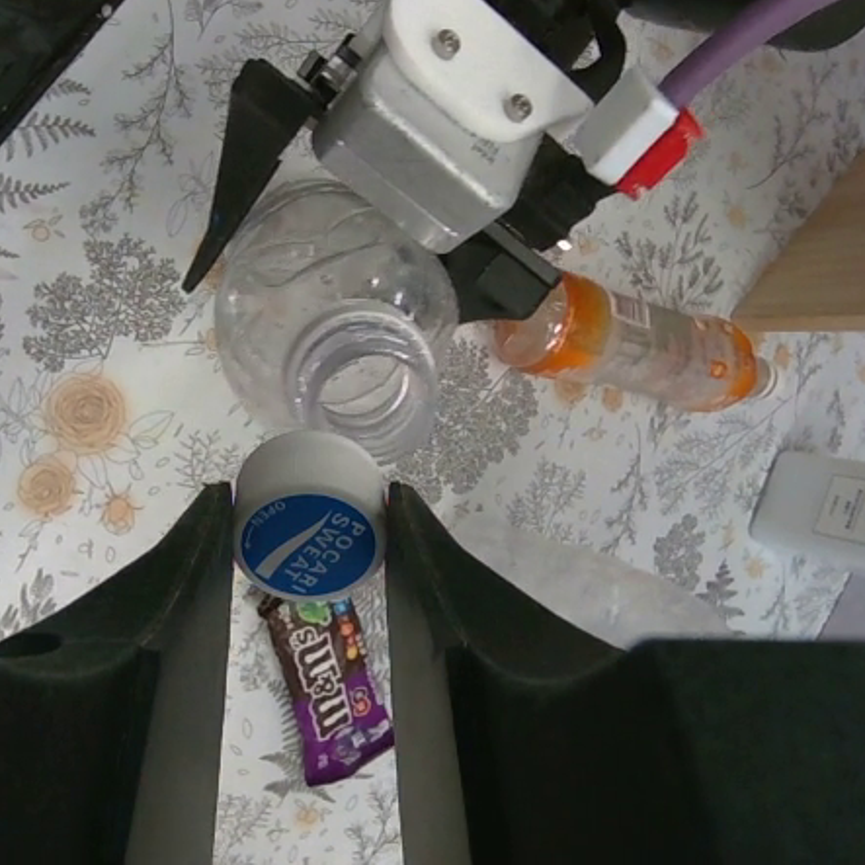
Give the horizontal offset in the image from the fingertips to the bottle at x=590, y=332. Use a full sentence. To be in line with the bottle at x=590, y=332, the fingertips should slide 152 millimetres right.
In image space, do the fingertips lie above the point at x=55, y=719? Yes.
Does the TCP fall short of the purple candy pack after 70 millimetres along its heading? yes
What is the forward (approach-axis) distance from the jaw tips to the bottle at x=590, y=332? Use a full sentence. In the pointing direction, the distance still to close between the jaws and the bottle at x=590, y=332 is 227 millimetres.
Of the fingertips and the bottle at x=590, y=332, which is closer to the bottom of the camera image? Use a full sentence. The fingertips are nearer the bottom of the camera image than the bottle at x=590, y=332.
